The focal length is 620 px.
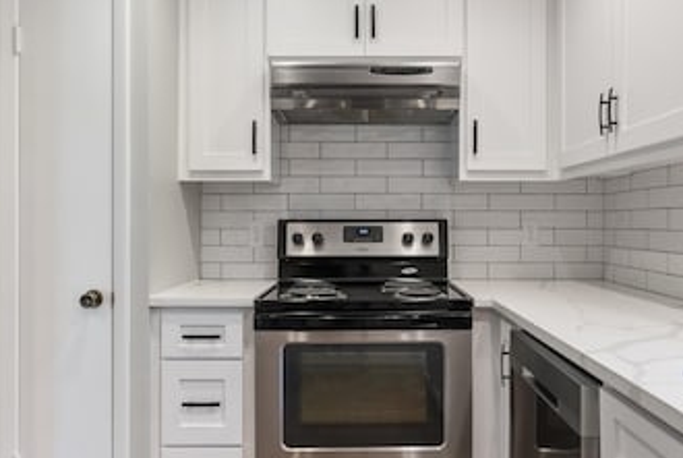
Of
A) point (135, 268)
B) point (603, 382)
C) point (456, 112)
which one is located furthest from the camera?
point (456, 112)

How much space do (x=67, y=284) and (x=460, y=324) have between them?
53.9 inches

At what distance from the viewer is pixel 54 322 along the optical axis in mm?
2203

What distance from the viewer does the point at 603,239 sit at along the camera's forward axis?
2765 millimetres

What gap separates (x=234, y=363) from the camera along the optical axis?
7.33ft

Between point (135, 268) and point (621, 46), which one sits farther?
point (135, 268)

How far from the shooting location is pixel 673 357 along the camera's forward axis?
120cm

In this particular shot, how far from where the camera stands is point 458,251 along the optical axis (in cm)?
279

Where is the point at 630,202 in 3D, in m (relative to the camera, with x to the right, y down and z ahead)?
(1.18, -0.11, 2.48)

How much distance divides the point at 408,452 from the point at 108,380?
1.07 m

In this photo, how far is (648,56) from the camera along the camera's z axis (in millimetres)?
1649

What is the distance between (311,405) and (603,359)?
1207 mm

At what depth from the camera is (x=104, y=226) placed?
220 centimetres

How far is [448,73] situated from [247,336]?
4.11ft

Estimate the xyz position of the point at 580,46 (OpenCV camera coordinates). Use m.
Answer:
(0.86, -0.65, 2.19)

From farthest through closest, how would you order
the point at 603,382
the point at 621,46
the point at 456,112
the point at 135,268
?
the point at 456,112, the point at 135,268, the point at 621,46, the point at 603,382

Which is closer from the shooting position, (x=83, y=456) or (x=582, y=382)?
(x=582, y=382)

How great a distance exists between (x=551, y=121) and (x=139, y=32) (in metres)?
1.61

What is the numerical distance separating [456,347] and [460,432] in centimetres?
30

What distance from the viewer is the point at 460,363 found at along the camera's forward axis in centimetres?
217

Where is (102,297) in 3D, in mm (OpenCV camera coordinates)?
(-819, 234, 2190)

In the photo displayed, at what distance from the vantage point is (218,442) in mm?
2238

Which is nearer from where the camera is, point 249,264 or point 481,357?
point 481,357
